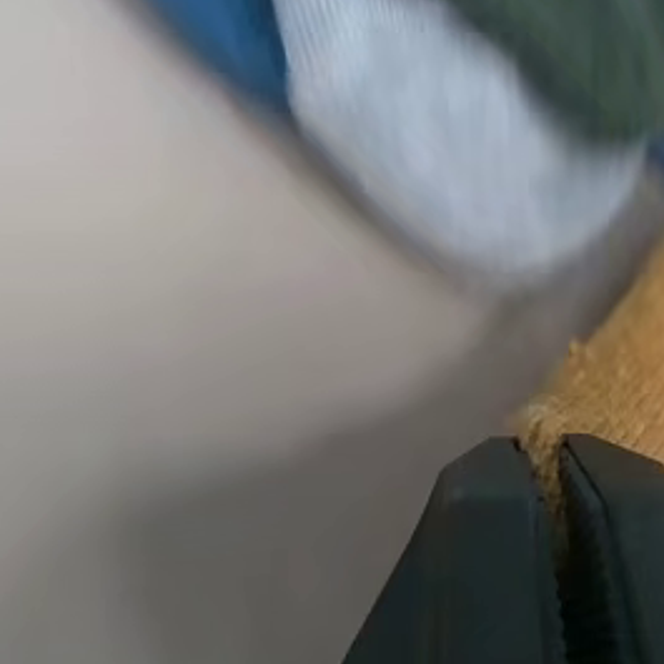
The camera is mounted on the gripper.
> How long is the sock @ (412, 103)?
It's 5.9 centimeters long.
